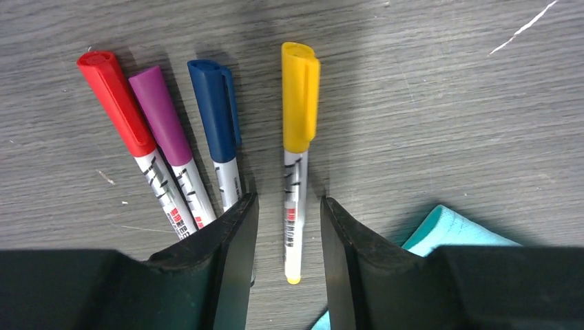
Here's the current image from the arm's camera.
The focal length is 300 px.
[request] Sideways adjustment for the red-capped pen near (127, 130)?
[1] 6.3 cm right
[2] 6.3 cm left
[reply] 2
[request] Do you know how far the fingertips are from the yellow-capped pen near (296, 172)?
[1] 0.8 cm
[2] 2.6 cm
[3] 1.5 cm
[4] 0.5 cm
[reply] 2
